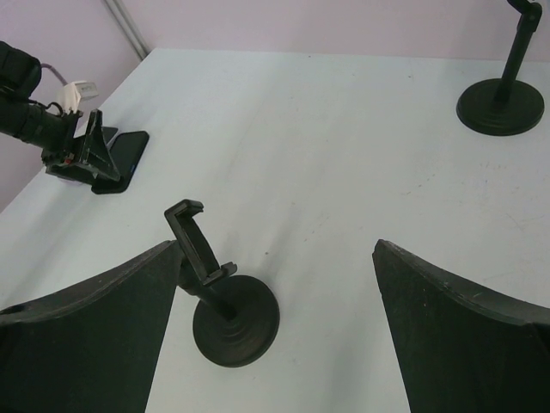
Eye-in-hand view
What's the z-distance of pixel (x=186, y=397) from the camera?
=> 39.1cm
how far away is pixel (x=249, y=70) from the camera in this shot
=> 72.9cm
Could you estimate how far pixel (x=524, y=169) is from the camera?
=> 44.1cm
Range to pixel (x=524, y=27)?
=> 40.3cm
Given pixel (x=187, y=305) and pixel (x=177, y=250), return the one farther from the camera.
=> Pixel (x=187, y=305)
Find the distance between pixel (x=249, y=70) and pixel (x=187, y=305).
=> 51.4cm
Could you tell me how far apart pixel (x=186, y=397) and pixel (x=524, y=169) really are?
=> 51.7cm
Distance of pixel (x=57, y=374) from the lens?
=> 6.9cm
